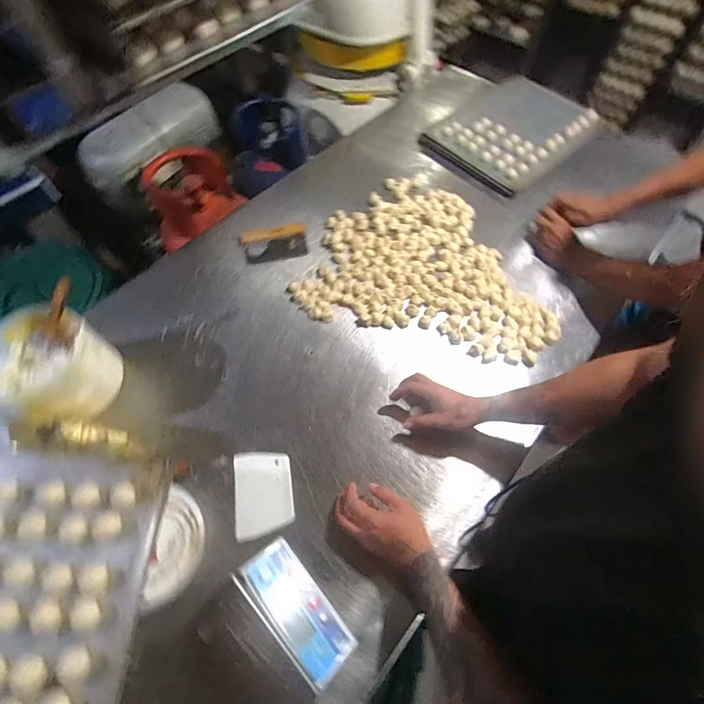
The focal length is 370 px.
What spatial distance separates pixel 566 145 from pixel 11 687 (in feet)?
4.51

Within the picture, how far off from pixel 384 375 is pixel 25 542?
1.824ft

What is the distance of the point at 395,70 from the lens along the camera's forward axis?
118.6cm

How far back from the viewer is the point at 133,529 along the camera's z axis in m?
0.42

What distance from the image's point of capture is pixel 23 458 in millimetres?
445

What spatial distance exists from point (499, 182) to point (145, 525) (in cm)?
103.3

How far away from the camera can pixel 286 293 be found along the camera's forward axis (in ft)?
2.65

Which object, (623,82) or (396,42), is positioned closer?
(396,42)

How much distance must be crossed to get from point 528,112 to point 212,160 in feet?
3.19

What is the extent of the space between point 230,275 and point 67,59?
459 millimetres

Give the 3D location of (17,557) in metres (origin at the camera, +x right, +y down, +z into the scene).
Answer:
(-0.364, 0.223, 0.402)

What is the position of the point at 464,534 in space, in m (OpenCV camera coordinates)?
(0.179, 0.291, 0.589)

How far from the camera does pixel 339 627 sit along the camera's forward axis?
0.50 m

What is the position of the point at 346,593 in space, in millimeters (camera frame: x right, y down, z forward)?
(-8, 362, 553)

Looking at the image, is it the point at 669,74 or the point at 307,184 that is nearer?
the point at 307,184

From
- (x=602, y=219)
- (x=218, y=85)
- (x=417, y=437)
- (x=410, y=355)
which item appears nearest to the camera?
(x=417, y=437)

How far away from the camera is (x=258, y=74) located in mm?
1406

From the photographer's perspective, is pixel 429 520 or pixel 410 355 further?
pixel 410 355

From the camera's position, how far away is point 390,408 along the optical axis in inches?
27.31

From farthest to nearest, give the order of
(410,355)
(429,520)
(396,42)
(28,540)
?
(396,42)
(410,355)
(429,520)
(28,540)

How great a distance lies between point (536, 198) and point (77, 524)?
1.09 metres

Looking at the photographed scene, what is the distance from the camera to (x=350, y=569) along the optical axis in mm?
569

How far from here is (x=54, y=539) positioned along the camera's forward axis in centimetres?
41.0
